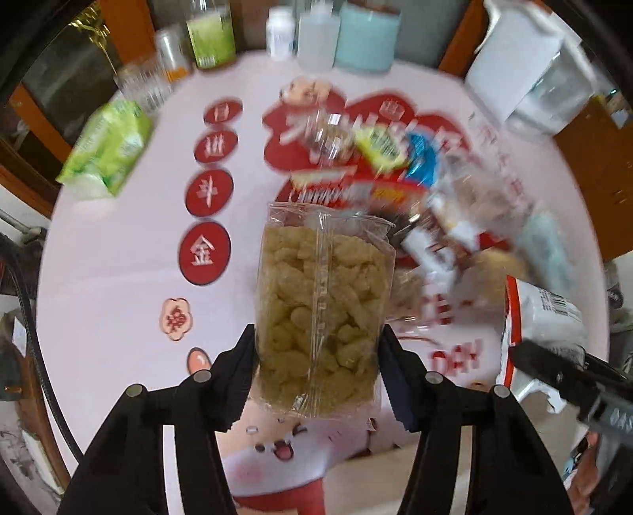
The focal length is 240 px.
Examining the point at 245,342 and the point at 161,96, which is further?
the point at 161,96

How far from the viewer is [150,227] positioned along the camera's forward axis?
208 millimetres

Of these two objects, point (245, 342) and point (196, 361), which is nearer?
point (245, 342)

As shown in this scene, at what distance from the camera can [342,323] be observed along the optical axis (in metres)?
0.093

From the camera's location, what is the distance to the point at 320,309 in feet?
0.305

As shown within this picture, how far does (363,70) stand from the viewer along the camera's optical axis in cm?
29.7

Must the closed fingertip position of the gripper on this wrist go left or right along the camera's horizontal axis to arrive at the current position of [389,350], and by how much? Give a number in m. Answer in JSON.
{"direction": "right", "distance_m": 0.029}

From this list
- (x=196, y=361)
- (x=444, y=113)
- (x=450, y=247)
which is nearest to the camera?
(x=196, y=361)

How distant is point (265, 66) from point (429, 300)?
1.364ft

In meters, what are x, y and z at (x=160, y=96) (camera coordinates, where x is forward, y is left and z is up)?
(0.262, 0.251, 0.280)

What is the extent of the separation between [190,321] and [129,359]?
0.276 ft

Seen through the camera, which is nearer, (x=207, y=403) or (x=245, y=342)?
(x=207, y=403)

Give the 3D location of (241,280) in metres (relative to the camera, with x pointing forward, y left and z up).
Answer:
(0.203, 0.063, -0.011)

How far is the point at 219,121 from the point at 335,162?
160 mm

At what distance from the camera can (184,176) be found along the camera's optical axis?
22.5 cm

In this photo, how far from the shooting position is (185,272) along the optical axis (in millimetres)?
200

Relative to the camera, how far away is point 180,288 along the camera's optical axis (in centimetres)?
19.6

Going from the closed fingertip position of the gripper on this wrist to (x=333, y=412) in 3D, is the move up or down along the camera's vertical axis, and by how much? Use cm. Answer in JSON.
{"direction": "down", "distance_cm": 2.6}

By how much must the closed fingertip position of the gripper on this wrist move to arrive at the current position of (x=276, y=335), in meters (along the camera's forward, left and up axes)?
(-0.036, 0.015, 0.008)

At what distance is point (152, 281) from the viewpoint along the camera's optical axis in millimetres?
195

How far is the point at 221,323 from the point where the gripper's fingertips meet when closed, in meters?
0.101

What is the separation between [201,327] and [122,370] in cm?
10.9

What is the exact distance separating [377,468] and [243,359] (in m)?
0.184

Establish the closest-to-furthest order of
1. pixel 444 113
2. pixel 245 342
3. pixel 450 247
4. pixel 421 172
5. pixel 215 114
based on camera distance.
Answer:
1. pixel 245 342
2. pixel 450 247
3. pixel 421 172
4. pixel 215 114
5. pixel 444 113

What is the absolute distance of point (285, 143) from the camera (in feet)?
0.802

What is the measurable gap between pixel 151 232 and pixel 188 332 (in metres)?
0.110

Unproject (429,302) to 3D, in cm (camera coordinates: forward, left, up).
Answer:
(21.1, -10.9, -3.3)
